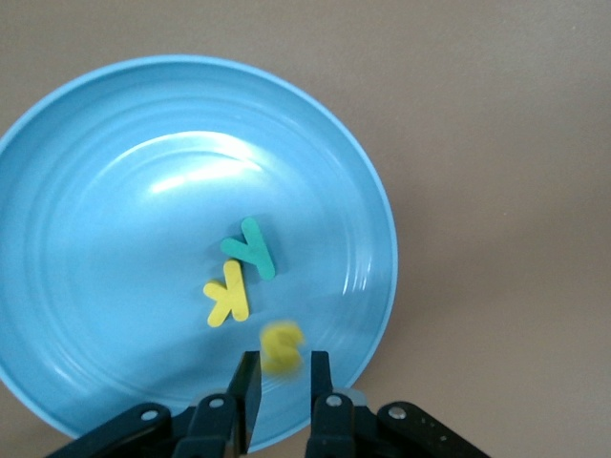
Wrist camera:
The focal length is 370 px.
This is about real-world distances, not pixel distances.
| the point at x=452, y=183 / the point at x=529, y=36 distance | 4in. |
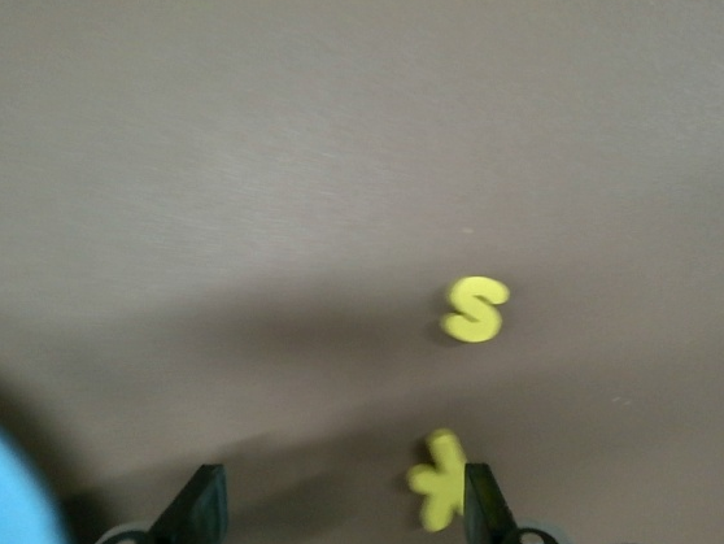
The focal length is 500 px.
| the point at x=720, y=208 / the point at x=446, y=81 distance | 5in. |
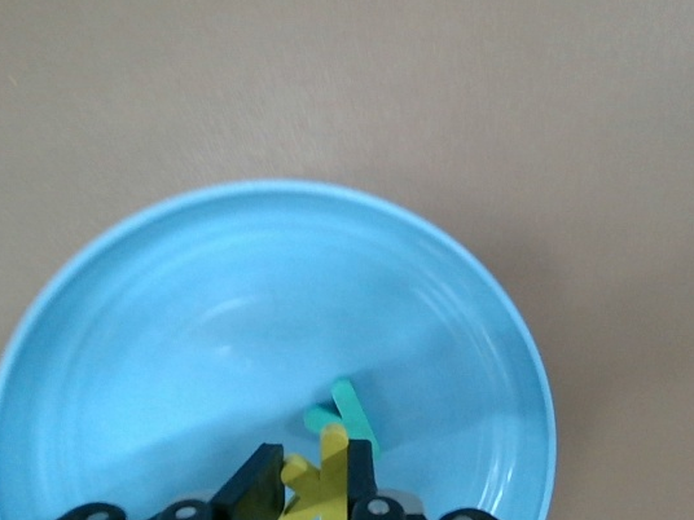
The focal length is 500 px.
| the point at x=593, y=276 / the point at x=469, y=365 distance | 3in. |
